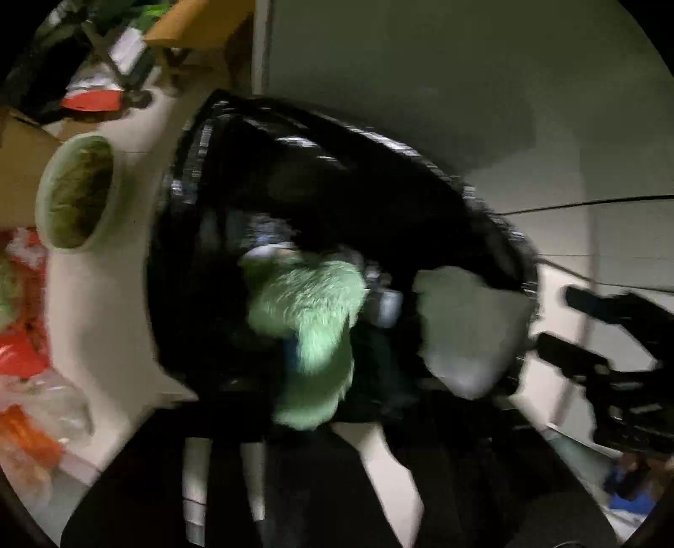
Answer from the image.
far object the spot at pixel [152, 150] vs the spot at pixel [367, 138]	the spot at pixel [152, 150]
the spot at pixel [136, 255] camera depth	442 mm
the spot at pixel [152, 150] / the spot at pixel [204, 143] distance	498 mm
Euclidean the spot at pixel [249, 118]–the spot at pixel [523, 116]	193 mm
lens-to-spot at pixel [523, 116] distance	124 mm
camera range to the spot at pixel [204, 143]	134 mm
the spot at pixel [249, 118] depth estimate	141 mm
